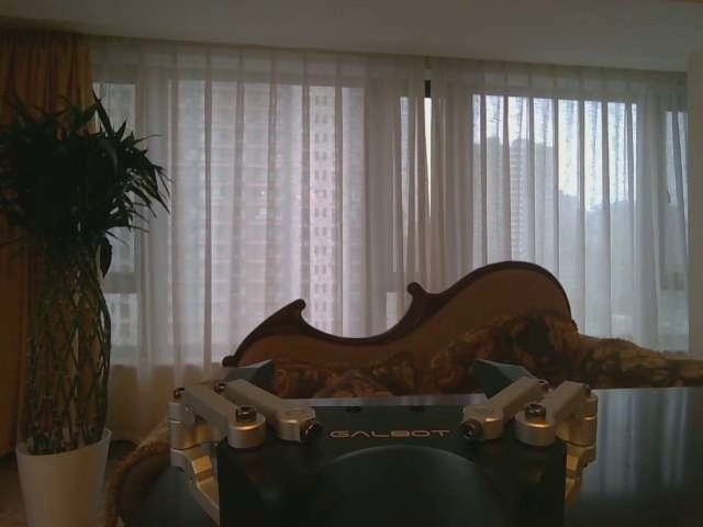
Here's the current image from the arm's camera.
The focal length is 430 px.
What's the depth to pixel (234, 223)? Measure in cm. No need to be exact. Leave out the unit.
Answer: 259
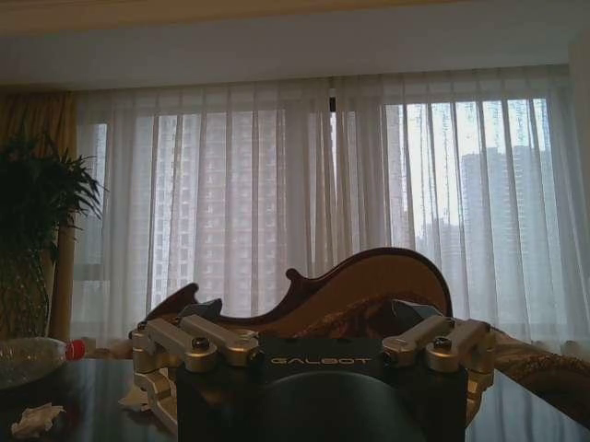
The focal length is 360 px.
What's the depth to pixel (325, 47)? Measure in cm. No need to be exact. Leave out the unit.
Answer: 213
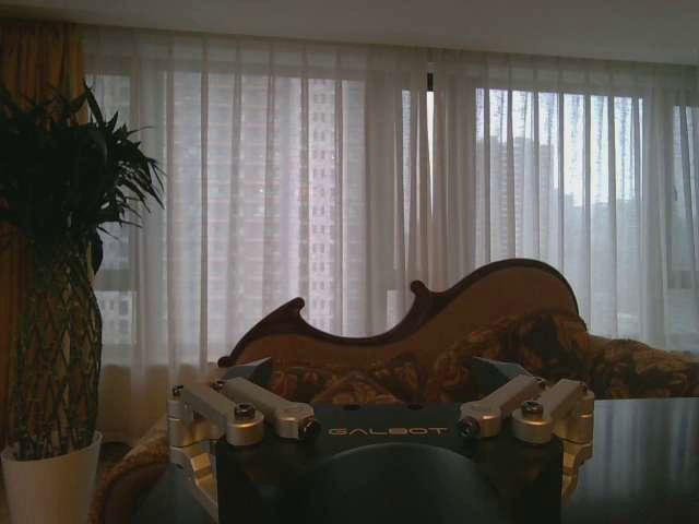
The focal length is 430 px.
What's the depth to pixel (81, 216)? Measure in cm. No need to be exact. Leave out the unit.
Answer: 170
